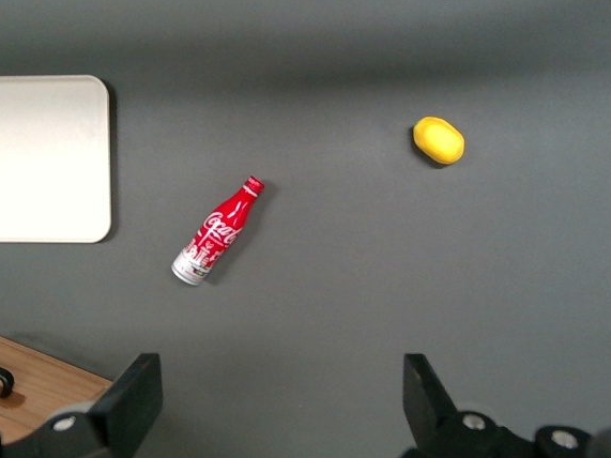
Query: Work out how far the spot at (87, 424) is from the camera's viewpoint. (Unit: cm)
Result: 10.6
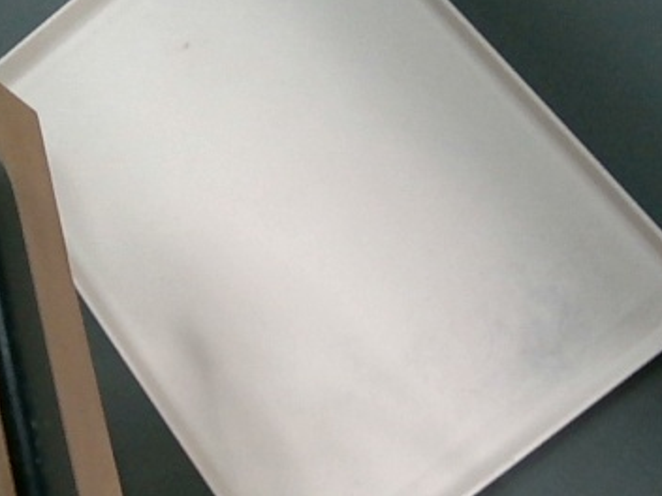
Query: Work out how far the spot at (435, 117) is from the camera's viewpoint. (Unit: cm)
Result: 41.8
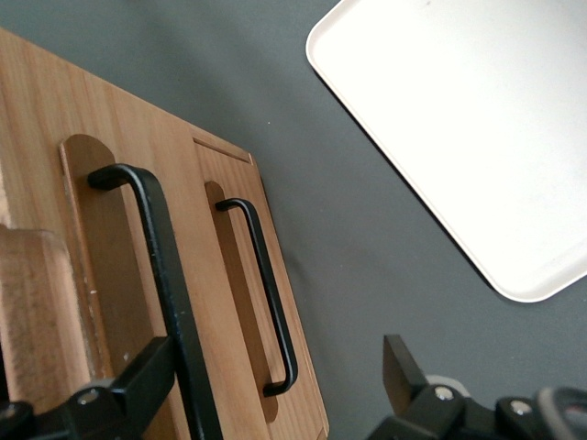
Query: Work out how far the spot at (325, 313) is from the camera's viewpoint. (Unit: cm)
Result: 41.8
